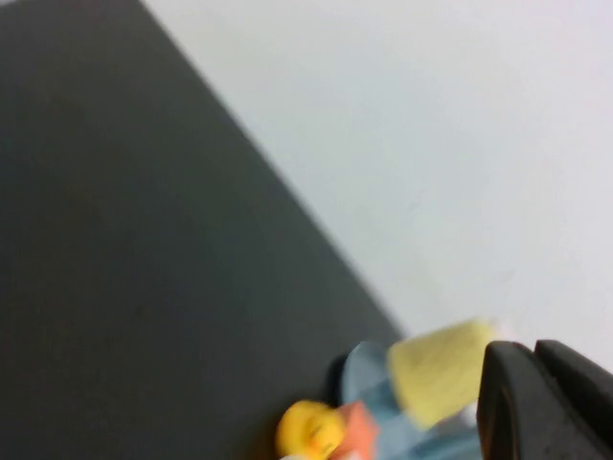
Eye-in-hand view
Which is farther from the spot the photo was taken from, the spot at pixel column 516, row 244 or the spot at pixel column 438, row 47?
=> The spot at pixel column 516, row 244
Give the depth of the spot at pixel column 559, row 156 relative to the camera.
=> 24.0 inches
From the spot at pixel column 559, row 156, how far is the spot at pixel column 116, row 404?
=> 19.5 inches
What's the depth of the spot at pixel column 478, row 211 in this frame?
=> 25.8 inches
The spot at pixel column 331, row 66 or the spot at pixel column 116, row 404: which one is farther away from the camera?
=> The spot at pixel column 331, row 66
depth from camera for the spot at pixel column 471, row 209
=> 25.8 inches
